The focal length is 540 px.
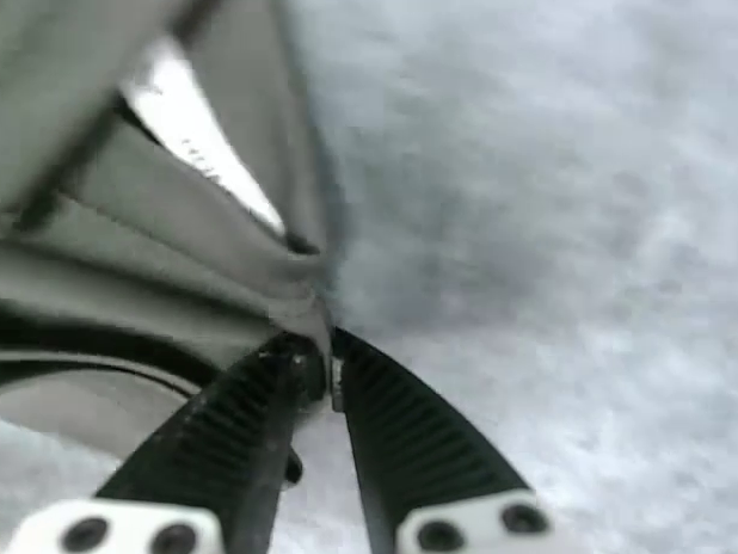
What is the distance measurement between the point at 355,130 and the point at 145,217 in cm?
4.7

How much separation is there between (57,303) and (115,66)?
0.06 meters

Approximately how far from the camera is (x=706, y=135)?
0.09 metres

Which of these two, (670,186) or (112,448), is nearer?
(670,186)

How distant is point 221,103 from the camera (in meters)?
0.09

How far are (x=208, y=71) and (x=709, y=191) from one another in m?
0.09

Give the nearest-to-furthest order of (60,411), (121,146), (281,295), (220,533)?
(220,533), (121,146), (281,295), (60,411)

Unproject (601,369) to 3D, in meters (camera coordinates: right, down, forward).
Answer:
(0.057, 0.023, 0.136)

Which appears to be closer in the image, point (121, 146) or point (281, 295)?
point (121, 146)

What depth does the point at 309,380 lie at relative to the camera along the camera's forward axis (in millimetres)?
125

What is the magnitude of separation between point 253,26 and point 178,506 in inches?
2.87

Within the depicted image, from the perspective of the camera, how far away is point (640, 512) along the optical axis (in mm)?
188

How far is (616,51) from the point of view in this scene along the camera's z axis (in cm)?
8.5

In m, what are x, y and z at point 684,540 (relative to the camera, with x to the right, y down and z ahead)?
(0.117, 0.097, 0.204)

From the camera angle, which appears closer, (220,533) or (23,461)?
(220,533)

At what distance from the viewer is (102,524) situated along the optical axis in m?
0.07

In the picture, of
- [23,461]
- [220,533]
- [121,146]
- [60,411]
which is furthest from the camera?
[23,461]

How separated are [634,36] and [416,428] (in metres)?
0.07

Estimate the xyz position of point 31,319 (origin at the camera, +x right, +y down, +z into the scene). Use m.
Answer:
(-0.079, 0.010, 0.126)

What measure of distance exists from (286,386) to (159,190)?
4.6 cm

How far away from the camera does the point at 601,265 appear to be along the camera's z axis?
0.374 feet

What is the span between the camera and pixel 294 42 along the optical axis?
85mm

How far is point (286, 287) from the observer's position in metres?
0.12
